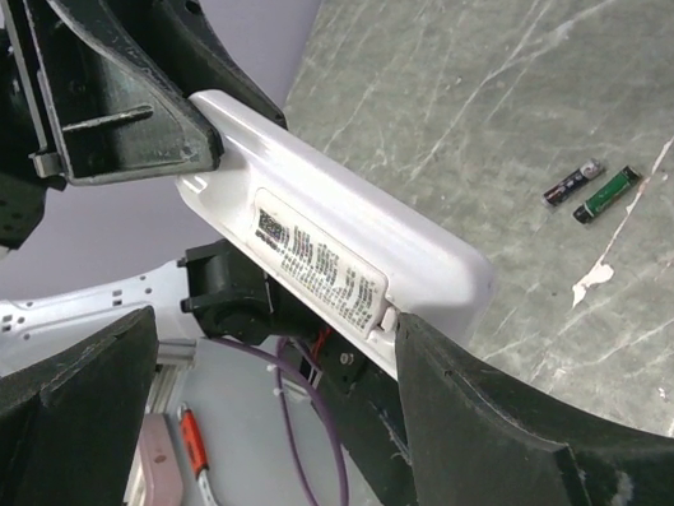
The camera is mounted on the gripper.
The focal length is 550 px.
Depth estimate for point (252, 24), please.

27.6 in

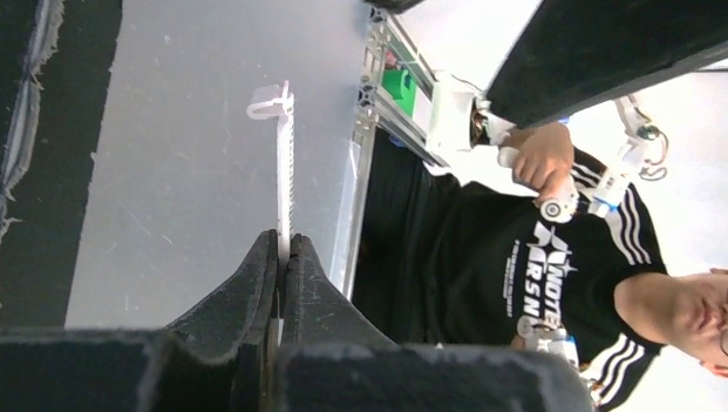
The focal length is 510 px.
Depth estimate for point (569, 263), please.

37.4 in

